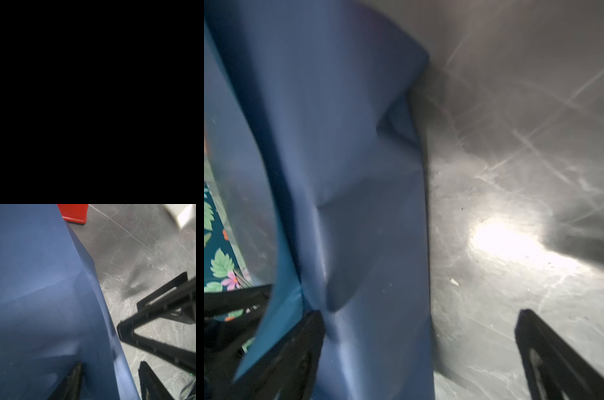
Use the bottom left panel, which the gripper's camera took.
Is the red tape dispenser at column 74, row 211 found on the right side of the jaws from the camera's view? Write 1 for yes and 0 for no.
0
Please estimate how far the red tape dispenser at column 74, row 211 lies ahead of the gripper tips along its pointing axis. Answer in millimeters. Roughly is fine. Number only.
131
